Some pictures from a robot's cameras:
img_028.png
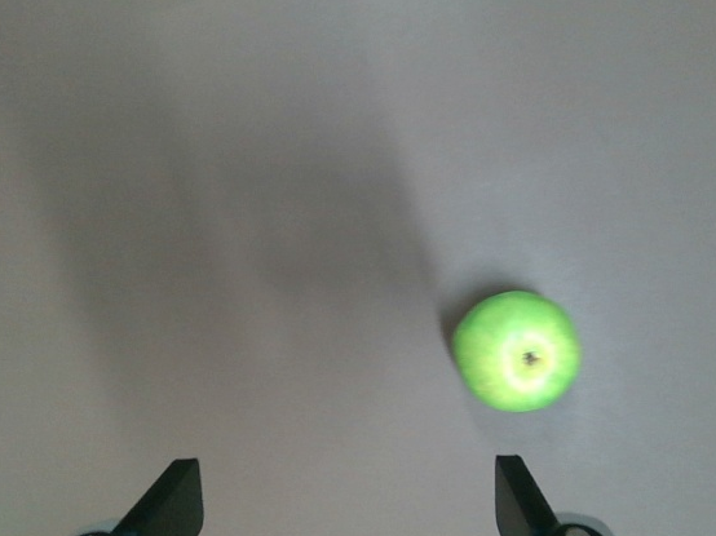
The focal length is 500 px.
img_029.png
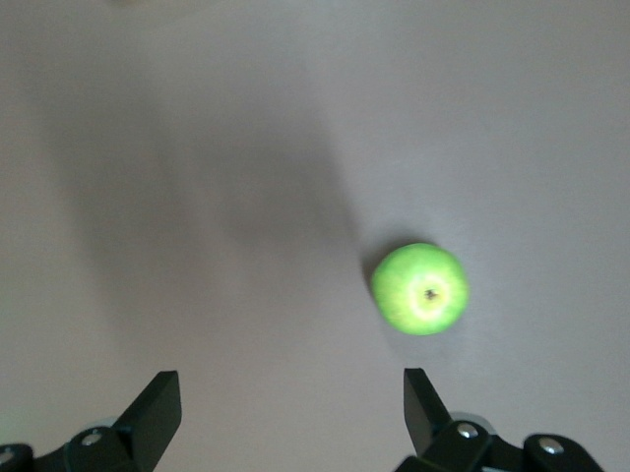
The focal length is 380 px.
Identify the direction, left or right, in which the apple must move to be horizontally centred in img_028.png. left
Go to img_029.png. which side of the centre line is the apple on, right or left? right
